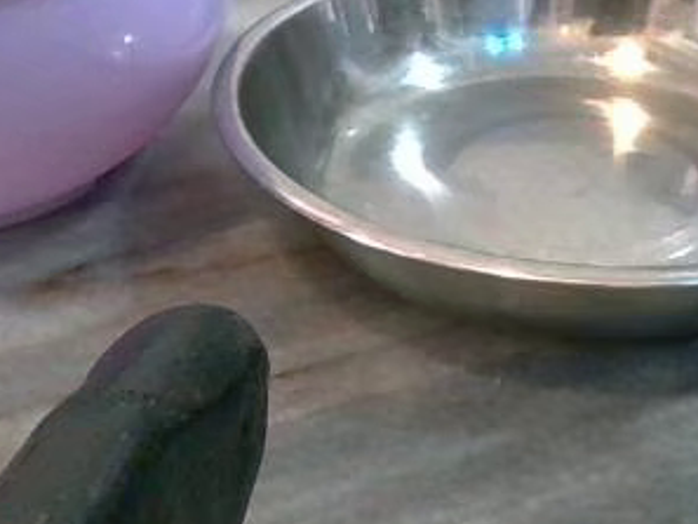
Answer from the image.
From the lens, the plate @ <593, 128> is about 23.7 cm away.
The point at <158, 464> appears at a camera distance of 7.2 cm.
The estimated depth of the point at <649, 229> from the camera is 20.6 cm.
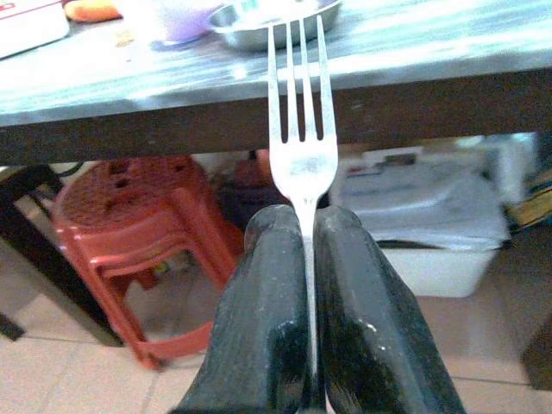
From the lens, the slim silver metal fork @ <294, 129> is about 11.7 cm away.
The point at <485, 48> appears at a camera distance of 24.7 cm.
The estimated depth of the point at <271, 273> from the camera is 6.5 cm.
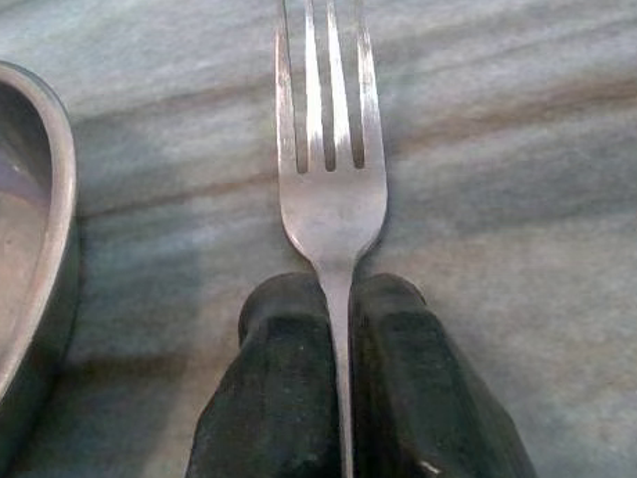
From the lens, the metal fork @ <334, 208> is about 12.0 cm away.
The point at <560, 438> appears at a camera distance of 8.4 cm.
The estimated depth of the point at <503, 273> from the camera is 10.2 cm.
